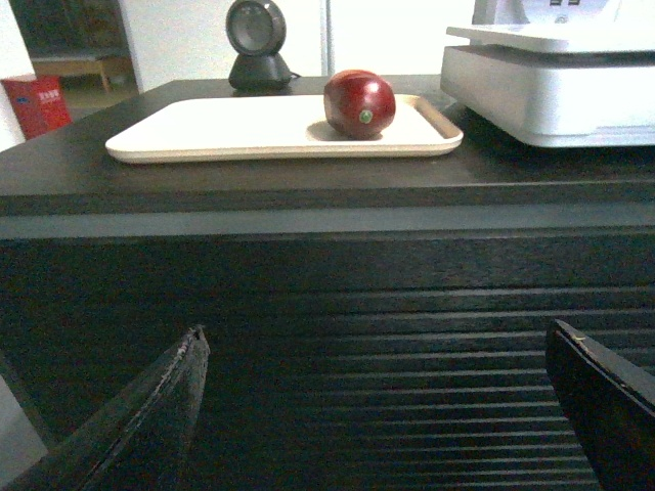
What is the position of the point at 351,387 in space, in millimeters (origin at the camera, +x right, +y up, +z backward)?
(13, -119, -367)

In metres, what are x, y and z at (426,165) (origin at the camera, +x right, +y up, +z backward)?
(0.068, 0.069, -0.316)

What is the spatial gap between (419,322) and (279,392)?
0.14m

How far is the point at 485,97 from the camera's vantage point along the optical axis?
0.38 metres

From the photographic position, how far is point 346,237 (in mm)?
301

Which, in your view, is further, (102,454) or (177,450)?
(177,450)

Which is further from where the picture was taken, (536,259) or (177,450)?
(536,259)

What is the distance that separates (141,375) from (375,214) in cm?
23.1

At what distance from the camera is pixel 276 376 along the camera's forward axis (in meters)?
0.36

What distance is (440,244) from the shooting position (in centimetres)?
30.2

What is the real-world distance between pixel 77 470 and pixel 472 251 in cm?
28.2

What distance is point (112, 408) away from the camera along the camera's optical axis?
7.4 centimetres

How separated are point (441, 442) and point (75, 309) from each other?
1.163 feet

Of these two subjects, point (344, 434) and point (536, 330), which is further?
point (344, 434)

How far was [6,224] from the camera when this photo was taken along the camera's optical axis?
0.30 m

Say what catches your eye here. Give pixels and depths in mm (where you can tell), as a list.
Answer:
- mango [358,102]: 346 mm
- tray [206,127]
- red bin [36,102]
- scale [553,86]: 281 mm
- stand [258,46]: 644 mm

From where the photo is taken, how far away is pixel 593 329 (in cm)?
34.0

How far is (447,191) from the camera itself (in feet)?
0.93
